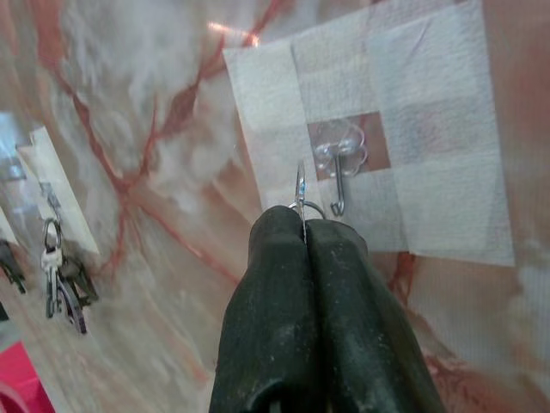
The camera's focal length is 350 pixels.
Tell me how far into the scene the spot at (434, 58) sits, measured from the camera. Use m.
0.110 meters
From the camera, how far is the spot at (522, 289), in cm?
12.0 centimeters
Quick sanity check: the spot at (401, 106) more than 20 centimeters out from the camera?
no
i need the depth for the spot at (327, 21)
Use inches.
4.9 inches
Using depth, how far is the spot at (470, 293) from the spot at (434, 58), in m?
0.086 meters
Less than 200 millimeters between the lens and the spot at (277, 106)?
yes
